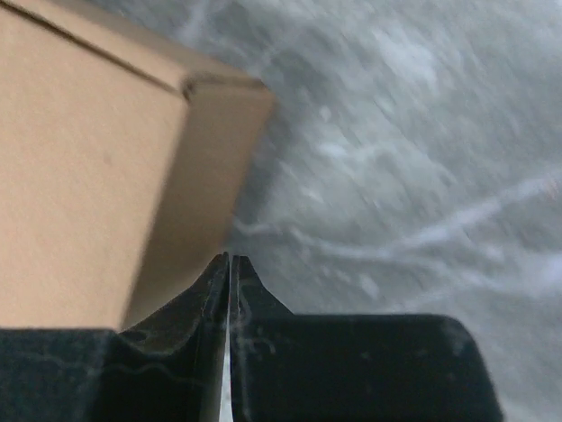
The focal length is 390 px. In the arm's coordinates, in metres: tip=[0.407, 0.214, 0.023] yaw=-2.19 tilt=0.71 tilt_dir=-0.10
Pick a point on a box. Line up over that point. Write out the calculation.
Box: at (95, 126)
Going straight down, the gripper lands at: (240, 256)
Offset right in the picture ≈ -0.018 m
Offset up in the picture ≈ 0.052 m
Picture right, in the arm's axes = (cos(yaw), sin(yaw)) = (cos(-2.19), sin(-2.19)) = (-0.580, -0.814)
Picture up, in the arm's axes = (-sin(yaw), cos(yaw)) = (0.814, -0.580)
Move = offset right · picture right + offset up · picture up = -0.018 · (-0.580, -0.814) + 0.052 · (0.814, -0.580) = (0.053, -0.016) m
Target = tip + move = (0.407, 0.214) + (0.053, -0.016) = (0.460, 0.198) m
Length of the move = √(0.053² + (-0.016)²) = 0.055 m
Lined up before the move (within 0.02 m)? 0.055 ≥ 0.02, so no
